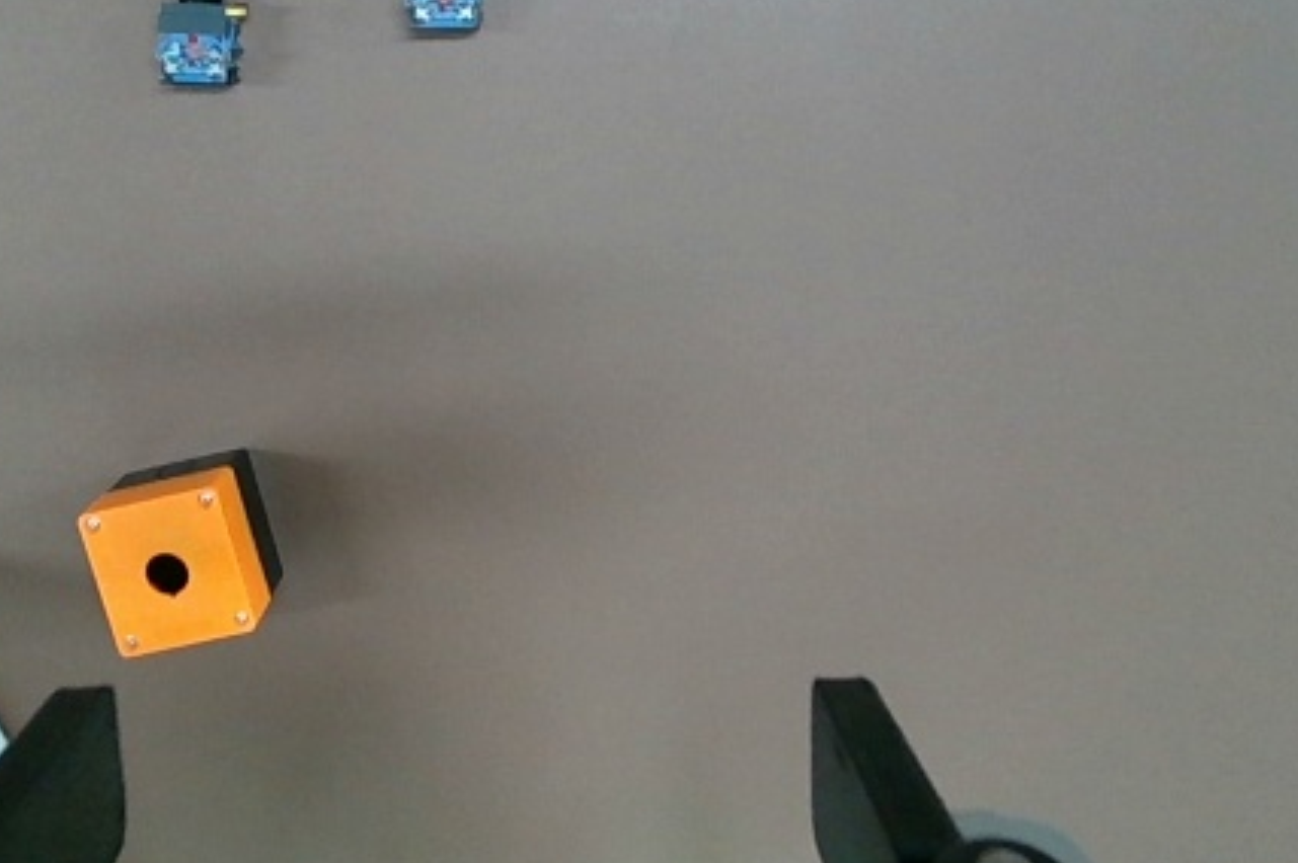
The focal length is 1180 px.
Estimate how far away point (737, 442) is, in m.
0.633
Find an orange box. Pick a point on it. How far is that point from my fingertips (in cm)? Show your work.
Where the fingertips would meet: at (468, 703), depth: about 16.4 cm
Orange box: at (183, 557), depth: about 58.0 cm
Forward = object depth - fingertip depth = 58.0 - 16.4 = 41.6 cm
Right of the fingertips: about -16.8 cm
Down from the fingertips: about 8.0 cm
Straight-line distance = sqrt(forward^2 + right^2 + down^2) = sqrt(41.6^2 + (-16.8)^2 + 8.0^2) = 45.6 cm
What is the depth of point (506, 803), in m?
0.673
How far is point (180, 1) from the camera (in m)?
0.578
